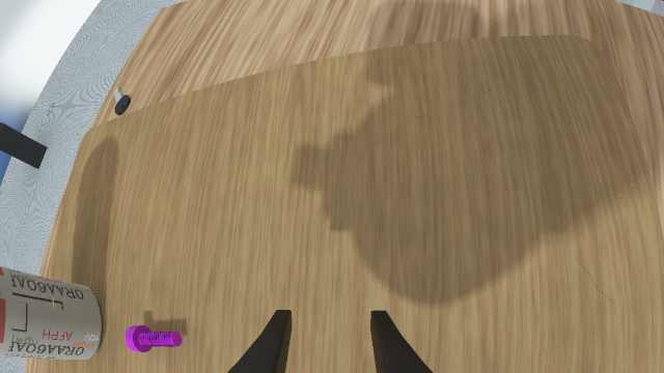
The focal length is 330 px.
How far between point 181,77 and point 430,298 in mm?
224

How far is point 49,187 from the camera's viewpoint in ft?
6.046

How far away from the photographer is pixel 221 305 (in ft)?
0.468

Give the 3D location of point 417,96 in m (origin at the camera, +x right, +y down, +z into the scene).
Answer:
(0.041, -0.043, 0.148)

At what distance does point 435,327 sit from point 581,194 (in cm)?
8.2

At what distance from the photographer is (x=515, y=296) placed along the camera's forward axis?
10.5 centimetres

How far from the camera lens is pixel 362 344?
0.386 ft

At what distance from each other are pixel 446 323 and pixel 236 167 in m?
0.126

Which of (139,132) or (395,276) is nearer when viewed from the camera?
(395,276)

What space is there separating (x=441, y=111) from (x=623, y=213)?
0.315 feet

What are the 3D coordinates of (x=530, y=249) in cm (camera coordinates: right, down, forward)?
(7.8, 2.4, 10.9)

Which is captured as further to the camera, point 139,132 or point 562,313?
point 139,132

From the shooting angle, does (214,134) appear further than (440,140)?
Yes

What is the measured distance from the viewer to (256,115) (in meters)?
0.176

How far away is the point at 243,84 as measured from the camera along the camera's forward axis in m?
0.189

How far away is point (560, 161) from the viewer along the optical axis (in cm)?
11.6

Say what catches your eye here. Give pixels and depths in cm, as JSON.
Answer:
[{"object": "key", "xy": [120, 102], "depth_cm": 23.8}, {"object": "can", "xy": [48, 317], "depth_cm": 12.4}, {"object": "bolt", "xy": [145, 339], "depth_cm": 13.6}]

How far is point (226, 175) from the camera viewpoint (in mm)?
168
